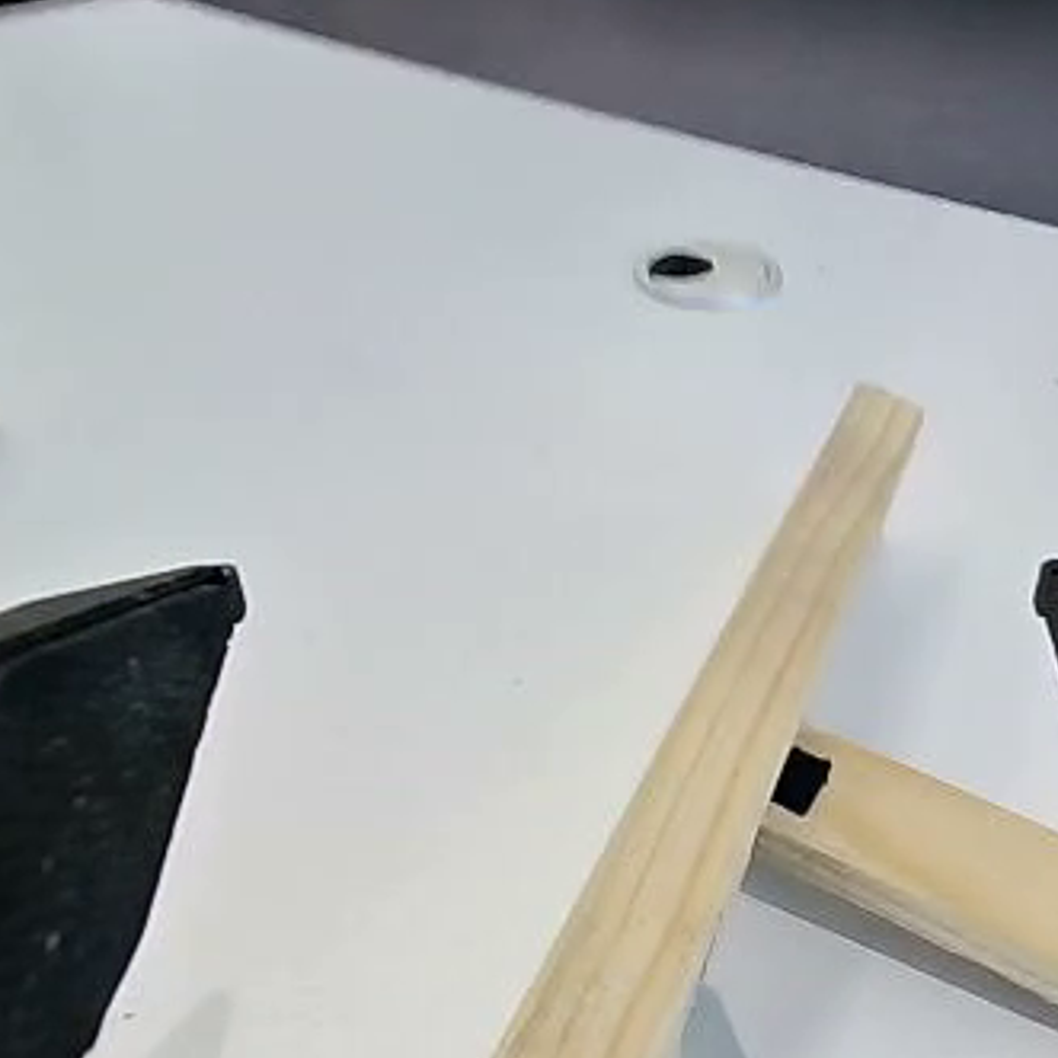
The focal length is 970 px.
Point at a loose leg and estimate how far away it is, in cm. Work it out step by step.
Pixel: (676, 880)
Endpoints: (620, 819), (741, 884)
Span in the image = sqrt((741 - 620)^2 + (884 - 819)^2) = 137 px
Physical span: about 2.0 cm
Distance from the camera = focal length * physical span / span in the image = 970 * 2.0 / 137 = 14.2 cm
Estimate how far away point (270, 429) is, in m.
0.305
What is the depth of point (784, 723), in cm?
16.3
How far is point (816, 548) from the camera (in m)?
0.195
